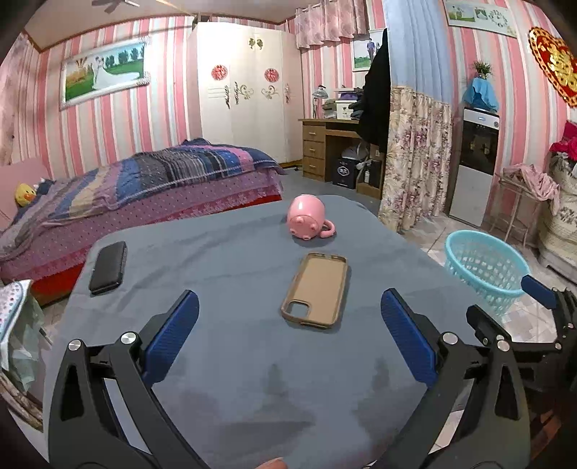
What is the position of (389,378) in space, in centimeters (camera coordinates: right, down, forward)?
(11.3, 16.6, 18.9)

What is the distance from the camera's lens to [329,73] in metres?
2.468

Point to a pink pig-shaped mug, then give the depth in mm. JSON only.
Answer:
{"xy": [307, 218], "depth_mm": 427}

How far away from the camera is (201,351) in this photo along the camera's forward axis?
0.753 ft

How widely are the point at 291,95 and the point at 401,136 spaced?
236.0cm

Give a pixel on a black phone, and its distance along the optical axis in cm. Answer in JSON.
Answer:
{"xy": [108, 267], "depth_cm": 34.0}

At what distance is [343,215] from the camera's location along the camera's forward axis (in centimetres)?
54.5

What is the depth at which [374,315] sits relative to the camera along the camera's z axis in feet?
0.901

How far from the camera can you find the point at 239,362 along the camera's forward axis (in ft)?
0.722

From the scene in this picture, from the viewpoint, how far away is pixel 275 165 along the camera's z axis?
140.8 cm

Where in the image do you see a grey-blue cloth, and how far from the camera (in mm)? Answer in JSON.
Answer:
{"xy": [234, 361], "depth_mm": 222}

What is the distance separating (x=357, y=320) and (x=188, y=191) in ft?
3.717

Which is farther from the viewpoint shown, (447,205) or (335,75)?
(335,75)

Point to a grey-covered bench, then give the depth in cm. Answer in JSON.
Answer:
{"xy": [224, 379], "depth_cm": 19.9}

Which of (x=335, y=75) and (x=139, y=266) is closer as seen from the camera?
(x=139, y=266)

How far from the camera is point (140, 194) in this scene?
3.196ft

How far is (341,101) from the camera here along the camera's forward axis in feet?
7.429

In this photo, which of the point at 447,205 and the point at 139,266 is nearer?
the point at 139,266

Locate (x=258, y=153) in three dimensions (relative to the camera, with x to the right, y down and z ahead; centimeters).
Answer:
(-19.4, -49.4, 139.0)

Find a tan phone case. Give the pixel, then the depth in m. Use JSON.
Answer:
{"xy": [316, 290], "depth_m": 0.321}

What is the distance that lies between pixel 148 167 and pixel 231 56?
197.1cm

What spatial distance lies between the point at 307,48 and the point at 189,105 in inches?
75.46
